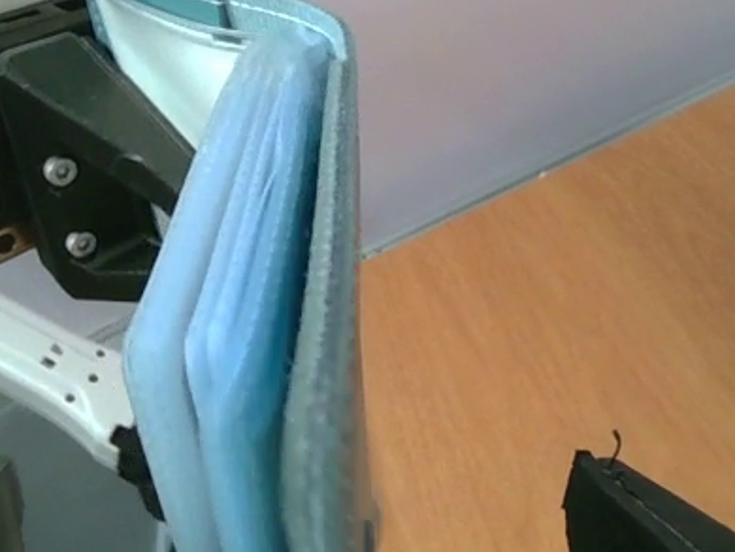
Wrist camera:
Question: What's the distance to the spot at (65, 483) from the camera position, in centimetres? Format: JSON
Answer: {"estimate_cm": 66.7}

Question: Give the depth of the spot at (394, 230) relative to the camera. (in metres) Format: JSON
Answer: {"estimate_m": 0.797}

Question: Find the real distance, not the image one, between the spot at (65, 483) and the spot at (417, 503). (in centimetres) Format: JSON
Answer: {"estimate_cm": 34.7}

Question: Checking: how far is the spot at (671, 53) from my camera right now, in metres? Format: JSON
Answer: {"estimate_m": 0.730}

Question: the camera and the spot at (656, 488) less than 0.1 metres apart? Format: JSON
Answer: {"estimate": true}

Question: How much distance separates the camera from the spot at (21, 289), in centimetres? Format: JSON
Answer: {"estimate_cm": 73.6}

